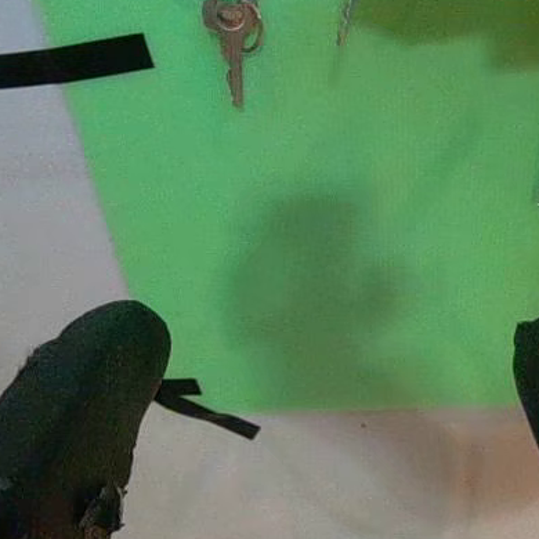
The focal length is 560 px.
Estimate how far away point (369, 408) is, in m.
0.396
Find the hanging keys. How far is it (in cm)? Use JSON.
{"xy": [232, 26], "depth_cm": 25.3}
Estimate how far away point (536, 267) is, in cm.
32.0
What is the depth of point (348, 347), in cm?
36.5
